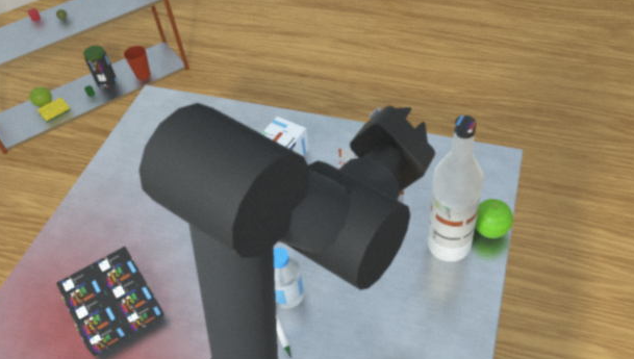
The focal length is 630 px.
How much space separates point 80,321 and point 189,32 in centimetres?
180.0

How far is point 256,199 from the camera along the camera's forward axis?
18.60 inches

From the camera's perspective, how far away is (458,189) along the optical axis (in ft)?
3.064

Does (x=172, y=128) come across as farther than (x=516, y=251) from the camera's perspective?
No

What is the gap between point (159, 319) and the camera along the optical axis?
105.9 centimetres

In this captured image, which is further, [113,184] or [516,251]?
[516,251]

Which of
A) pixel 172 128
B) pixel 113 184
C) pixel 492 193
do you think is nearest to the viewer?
pixel 172 128

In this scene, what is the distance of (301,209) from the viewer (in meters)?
0.533

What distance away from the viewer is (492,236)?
107.6 cm

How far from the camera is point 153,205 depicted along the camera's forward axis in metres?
1.215

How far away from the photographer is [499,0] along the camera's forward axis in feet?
8.586

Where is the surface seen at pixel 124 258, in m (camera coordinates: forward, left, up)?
(1.100, 0.324, -0.134)

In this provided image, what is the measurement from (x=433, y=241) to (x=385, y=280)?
0.342ft

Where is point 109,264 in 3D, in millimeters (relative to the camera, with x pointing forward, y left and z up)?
(1095, 346, -143)

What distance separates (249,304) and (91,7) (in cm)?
192.0

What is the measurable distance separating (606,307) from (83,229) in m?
1.344

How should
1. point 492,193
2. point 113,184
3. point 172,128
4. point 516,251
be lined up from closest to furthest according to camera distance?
1. point 172,128
2. point 492,193
3. point 113,184
4. point 516,251

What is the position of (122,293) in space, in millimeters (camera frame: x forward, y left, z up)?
(1056, 314, -186)

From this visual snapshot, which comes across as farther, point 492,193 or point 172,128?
point 492,193

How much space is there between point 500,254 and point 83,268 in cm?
70.7

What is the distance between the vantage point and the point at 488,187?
117.4cm

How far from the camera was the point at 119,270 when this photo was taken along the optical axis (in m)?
1.087

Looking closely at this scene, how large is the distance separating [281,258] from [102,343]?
0.314 m
